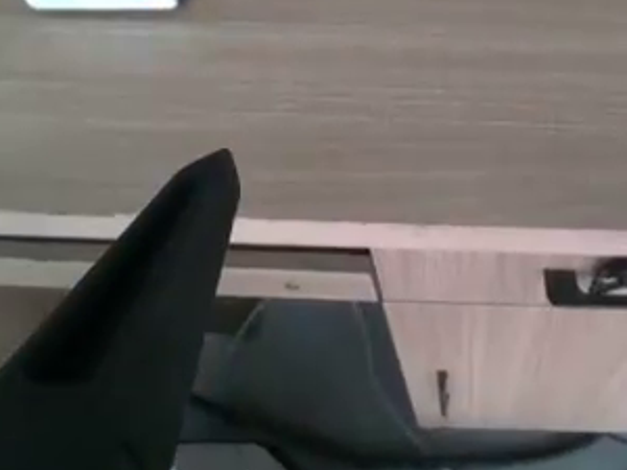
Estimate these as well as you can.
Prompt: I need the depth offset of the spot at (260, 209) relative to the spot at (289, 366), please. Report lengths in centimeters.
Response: -66.8

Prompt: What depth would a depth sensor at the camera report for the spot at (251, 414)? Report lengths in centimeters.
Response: 102.5

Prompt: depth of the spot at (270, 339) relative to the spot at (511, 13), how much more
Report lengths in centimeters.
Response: 65.8

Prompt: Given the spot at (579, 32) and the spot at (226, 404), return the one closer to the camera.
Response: spot at (579, 32)

